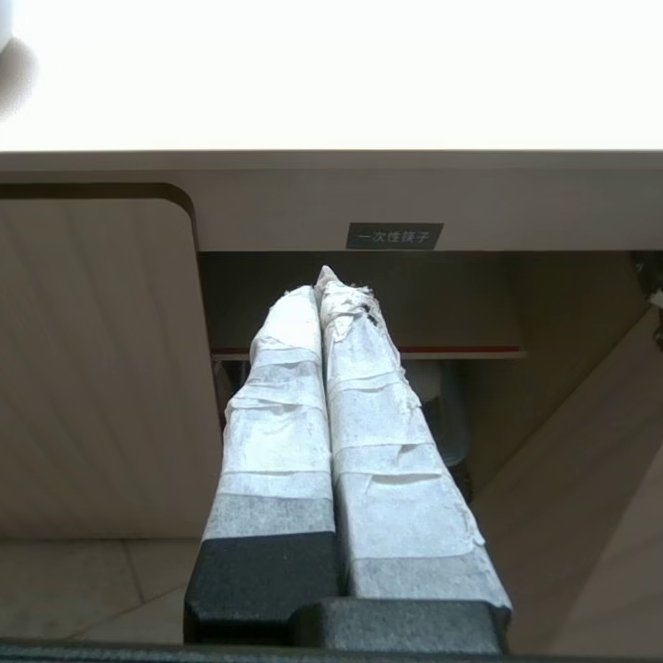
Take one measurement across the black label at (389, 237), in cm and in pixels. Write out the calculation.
Real size ≈ 6.8 cm
Opposite edges: (347, 237), (439, 237)
Apparent size = 439 - 347 = 92 px
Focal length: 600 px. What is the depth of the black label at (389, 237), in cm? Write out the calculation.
Depth = focal length × real size / apparent size = 600 × 6.8 / 92 = 44.3 cm
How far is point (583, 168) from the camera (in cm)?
37.7
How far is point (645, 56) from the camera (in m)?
0.42
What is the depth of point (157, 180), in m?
0.38
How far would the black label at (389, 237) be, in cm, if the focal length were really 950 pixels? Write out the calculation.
Depth = focal length × real size / apparent size = 950 × 6.8 / 92 = 70.2 cm
